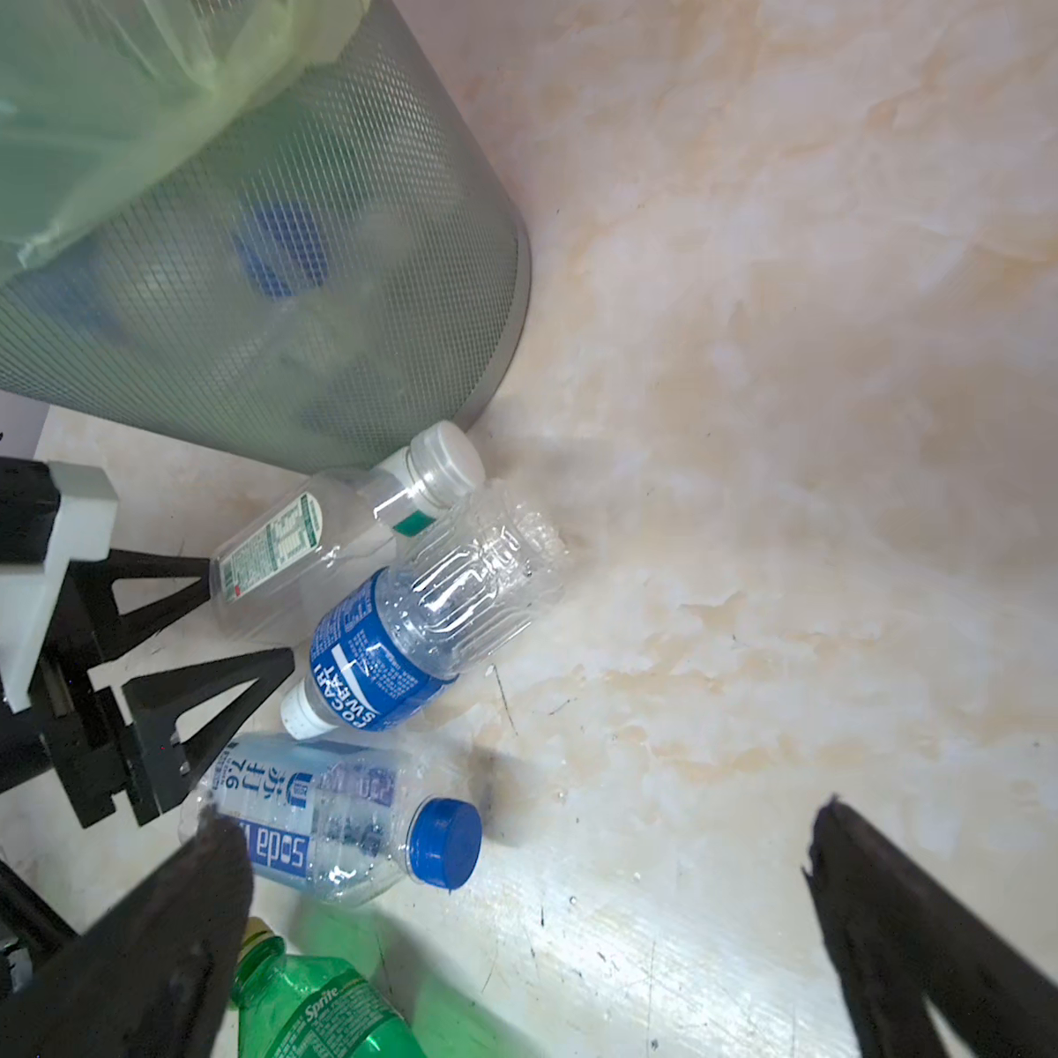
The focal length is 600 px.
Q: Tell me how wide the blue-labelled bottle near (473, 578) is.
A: 5.8 cm
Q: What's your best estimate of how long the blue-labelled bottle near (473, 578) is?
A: 16.2 cm
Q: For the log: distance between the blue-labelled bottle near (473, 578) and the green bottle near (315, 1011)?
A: 17.5 cm
